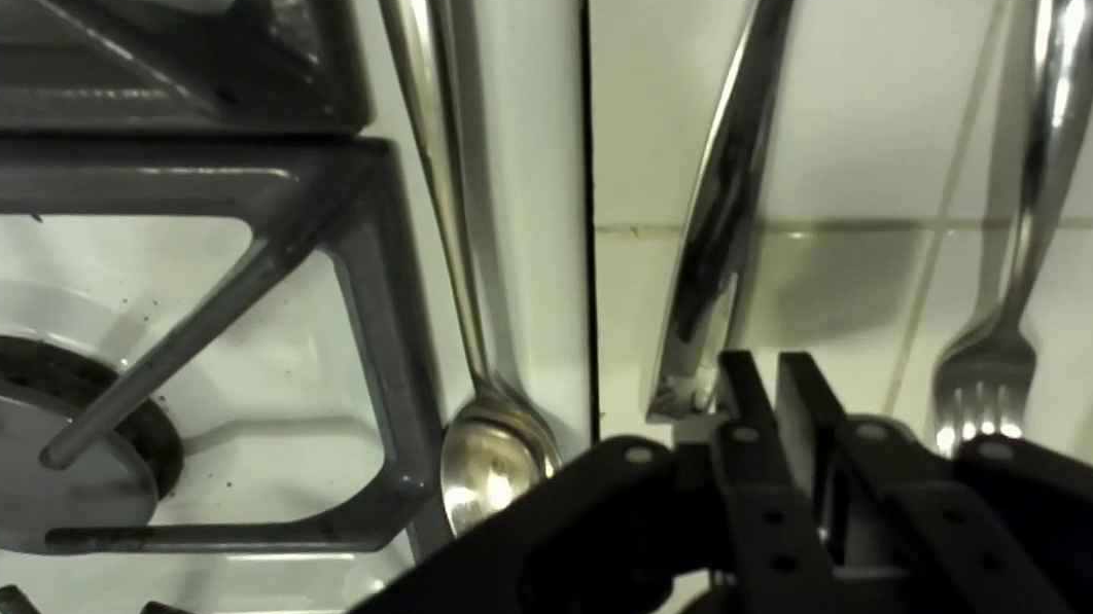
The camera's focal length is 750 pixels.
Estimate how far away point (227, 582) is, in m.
0.30
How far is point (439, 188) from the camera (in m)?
0.17
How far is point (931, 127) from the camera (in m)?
0.16
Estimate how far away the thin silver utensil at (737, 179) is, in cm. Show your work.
Actual size: about 1.4 cm
Endpoints: (698, 172), (760, 184)
Apparent size = sqrt((760 - 698)^2 + (184 - 172)^2) = 63 px
Distance from the camera = focal length * actual size / apparent size = 750 * 1.4 / 63 = 16.7 cm
